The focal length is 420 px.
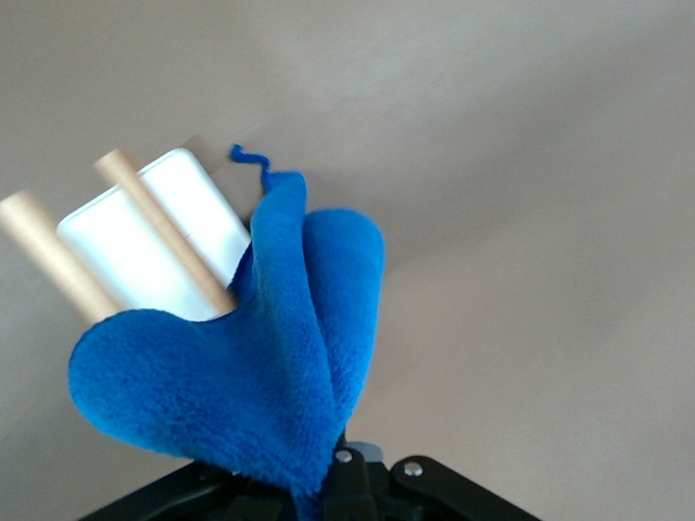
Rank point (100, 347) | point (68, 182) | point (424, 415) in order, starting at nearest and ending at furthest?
point (100, 347) → point (68, 182) → point (424, 415)

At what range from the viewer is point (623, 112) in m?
0.412

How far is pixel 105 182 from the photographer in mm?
306

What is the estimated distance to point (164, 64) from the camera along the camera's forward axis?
0.306 m

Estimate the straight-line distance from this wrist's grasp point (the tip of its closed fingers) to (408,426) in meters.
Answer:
0.260

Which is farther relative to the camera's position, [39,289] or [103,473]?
[103,473]

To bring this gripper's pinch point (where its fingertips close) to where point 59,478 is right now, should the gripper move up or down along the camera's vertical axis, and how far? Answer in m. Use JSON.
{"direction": "down", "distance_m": 0.104}

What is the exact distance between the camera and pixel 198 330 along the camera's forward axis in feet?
0.462

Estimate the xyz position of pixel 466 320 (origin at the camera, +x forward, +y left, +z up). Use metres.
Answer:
(0.399, -0.110, -0.053)

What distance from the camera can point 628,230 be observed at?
1.420 feet

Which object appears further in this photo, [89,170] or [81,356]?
[89,170]

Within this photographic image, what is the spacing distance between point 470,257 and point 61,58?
0.355 m

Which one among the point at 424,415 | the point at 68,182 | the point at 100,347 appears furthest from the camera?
the point at 424,415

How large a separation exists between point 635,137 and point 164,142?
0.440 meters

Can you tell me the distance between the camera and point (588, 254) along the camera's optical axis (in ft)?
1.392

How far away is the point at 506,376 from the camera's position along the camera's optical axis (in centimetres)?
41.9

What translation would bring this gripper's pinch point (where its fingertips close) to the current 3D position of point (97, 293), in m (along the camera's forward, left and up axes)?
(0.032, 0.109, 0.049)

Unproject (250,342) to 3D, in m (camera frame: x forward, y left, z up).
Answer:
(0.137, 0.033, -0.025)

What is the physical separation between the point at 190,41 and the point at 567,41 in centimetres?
33.1

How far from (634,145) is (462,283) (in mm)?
231

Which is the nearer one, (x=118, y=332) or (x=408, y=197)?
(x=118, y=332)

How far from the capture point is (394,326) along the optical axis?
0.380m

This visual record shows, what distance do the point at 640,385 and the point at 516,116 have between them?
13.09 inches

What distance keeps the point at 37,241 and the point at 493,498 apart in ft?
0.666

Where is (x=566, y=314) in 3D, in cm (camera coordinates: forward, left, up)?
(42.8, -22.0, -5.0)

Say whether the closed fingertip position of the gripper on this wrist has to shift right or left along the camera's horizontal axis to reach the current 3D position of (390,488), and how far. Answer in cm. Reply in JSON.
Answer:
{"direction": "right", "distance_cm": 2.1}

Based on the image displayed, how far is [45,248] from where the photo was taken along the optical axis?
0.185 metres
